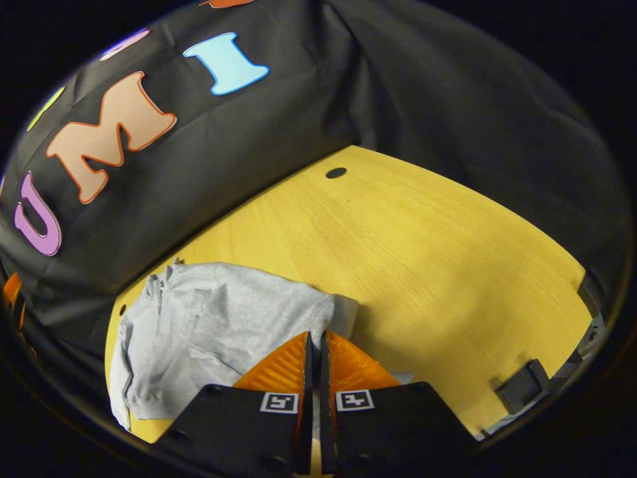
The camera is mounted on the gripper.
Compute the depth of the yellow table at pixel (x=431, y=251) in camera coordinates. Round it.
Answer: It's about 27 cm away.
Is the point at (x=179, y=154) more in the foreground than the point at (x=292, y=166)? Return a boolean.
Answer: True
What depth does the camera see the point at (x=257, y=202) at? Round it.
Answer: The point at (x=257, y=202) sits about 60 cm away.
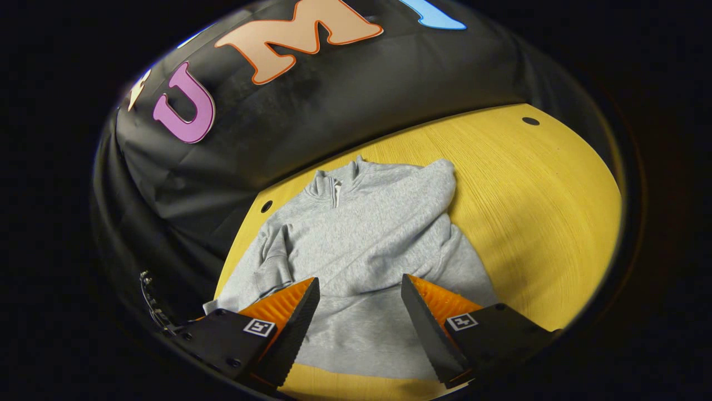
Compute the depth of the grey zip-neck sweatshirt at pixel (x=361, y=234) in camera coordinates. Round it.
Answer: It's about 28 cm away.
Is the point at (x=400, y=160) more in the foreground than the point at (x=377, y=241)? Return a boolean.
Answer: False
What depth does the camera see the point at (x=476, y=198) at? Round it.
Answer: The point at (x=476, y=198) sits about 24 cm away.
